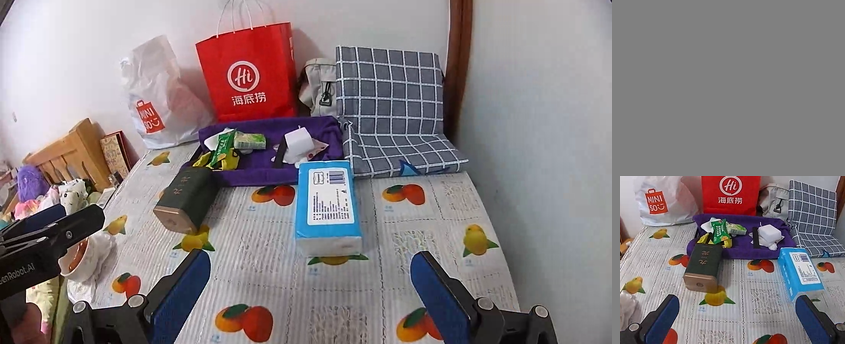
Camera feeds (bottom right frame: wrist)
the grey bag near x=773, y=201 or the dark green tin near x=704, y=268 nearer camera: The dark green tin.
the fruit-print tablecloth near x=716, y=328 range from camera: 29.9 cm.
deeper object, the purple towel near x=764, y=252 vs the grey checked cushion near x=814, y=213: The grey checked cushion.
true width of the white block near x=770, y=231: 5.4 cm.
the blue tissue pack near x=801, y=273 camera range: 35.9 cm.
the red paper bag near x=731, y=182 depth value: 50.8 cm.
